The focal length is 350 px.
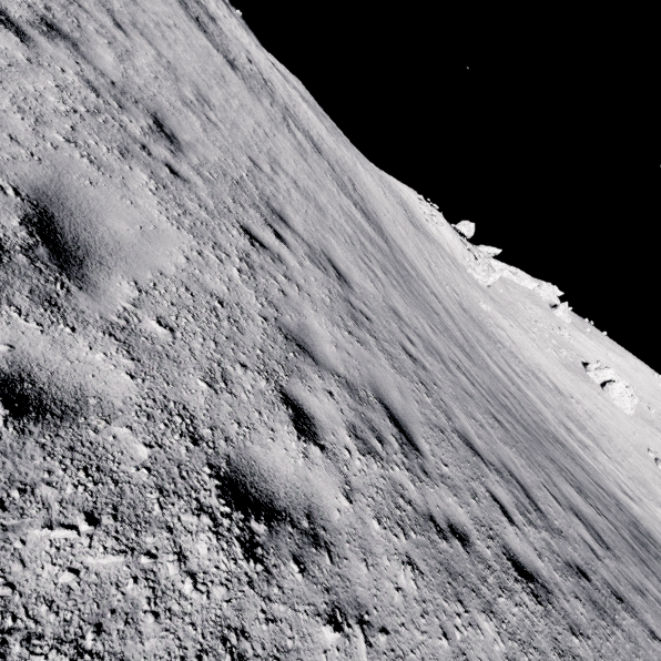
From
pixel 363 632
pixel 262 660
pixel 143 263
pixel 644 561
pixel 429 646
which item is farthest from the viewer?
pixel 644 561

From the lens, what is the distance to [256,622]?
6.06 feet

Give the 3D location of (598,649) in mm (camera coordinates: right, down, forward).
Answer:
(3382, 4016, 4541)

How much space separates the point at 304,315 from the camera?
16.1 ft

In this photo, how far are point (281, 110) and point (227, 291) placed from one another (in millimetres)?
17088

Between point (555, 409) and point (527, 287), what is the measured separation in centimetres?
4926

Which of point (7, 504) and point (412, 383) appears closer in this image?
point (7, 504)

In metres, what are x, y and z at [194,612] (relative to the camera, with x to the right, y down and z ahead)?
(-0.63, 1.32, 1.68)

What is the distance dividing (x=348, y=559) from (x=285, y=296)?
321cm

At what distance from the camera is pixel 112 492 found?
1773 mm

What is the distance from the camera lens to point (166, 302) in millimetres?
3018

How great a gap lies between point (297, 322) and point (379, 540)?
261 centimetres

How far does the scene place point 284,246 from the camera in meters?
6.27

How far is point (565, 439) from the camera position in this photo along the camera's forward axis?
2112cm

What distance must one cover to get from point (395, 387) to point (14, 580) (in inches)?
189

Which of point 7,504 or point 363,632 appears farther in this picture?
point 363,632

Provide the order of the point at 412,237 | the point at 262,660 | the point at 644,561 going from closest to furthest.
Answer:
1. the point at 262,660
2. the point at 644,561
3. the point at 412,237

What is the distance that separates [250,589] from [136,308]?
2.03 m

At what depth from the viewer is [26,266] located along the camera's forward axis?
226 cm

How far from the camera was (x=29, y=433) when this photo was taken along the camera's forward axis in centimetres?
169

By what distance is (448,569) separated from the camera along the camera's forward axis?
3.39 m

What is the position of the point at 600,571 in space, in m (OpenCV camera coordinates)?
(5.29, 4.71, 7.02)

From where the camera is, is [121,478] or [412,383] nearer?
[121,478]
